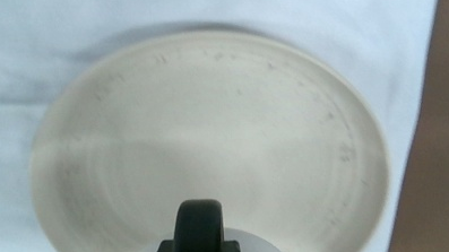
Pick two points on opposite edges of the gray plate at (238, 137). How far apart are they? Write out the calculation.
True size ≈ 23.3 cm
Opposite edges: (31, 157), (388, 161)
Apparent size = √((388 - 31)² + (161 - 157)²) = 357 px
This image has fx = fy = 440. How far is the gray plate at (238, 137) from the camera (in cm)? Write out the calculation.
Depth = focal length × true size / apparent size = 440 × 23.3 / 357 = 28.7 cm
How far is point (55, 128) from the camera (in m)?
0.268
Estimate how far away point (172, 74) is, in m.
0.264
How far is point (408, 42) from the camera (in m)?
0.263
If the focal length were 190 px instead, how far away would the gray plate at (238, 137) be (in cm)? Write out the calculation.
Depth = focal length × true size / apparent size = 190 × 23.3 / 357 = 12.4 cm
